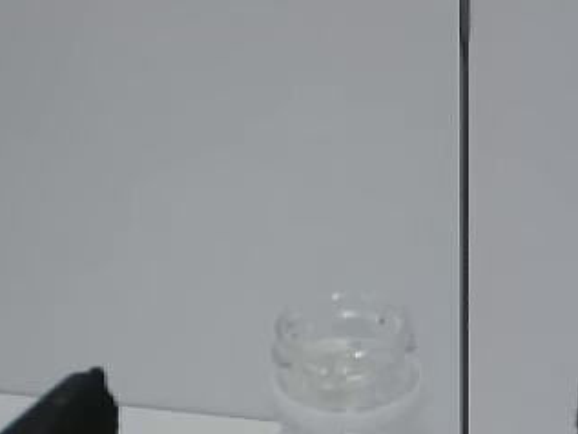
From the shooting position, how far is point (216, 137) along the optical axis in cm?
46.4

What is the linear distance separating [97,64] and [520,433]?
297 millimetres

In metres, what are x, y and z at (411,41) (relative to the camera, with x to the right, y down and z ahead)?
(0.057, -0.081, 0.414)

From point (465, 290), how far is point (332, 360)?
286 mm

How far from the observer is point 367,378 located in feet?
0.584

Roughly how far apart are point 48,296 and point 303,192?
17.8 centimetres

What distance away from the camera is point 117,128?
479 mm

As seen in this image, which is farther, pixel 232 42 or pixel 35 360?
pixel 35 360

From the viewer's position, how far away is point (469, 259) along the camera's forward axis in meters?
0.448

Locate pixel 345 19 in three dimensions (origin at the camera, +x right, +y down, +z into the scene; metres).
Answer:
(0.027, -0.092, 0.419)

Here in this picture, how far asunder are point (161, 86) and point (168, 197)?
61 millimetres

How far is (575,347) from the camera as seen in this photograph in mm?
449

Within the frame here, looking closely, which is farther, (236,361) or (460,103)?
(236,361)

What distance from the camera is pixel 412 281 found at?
462 mm

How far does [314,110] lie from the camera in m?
0.441

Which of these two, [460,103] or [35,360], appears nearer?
[460,103]

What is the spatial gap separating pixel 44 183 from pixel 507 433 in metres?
0.289

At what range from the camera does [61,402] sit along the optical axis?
0.109 meters

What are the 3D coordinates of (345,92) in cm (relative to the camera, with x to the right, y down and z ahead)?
(2.7, -6.0, 43.3)

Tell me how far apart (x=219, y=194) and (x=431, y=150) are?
0.382 ft

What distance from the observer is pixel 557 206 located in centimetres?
42.3
